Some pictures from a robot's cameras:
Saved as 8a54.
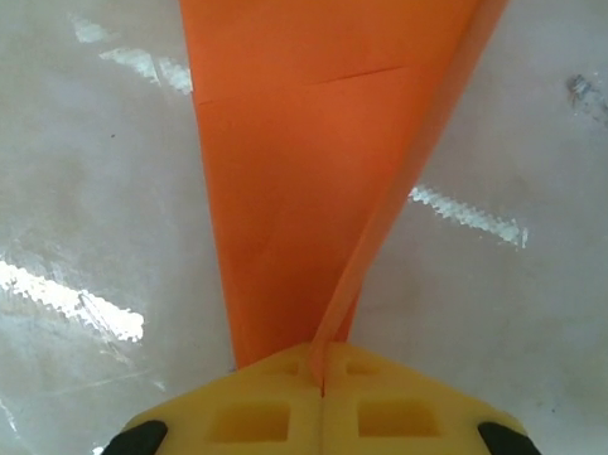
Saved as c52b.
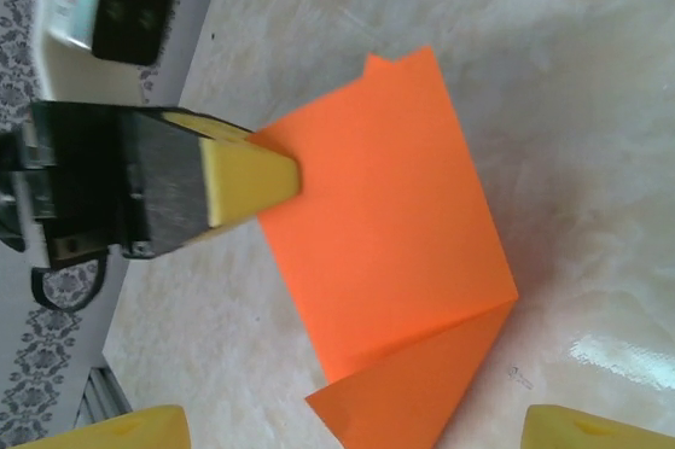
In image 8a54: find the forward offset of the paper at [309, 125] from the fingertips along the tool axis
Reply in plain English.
That'd be 1.5 cm.
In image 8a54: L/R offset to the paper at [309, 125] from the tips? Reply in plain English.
Roughly 0.3 cm left for the paper at [309, 125].
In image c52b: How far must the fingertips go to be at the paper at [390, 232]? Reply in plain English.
9.6 cm from the fingertips.
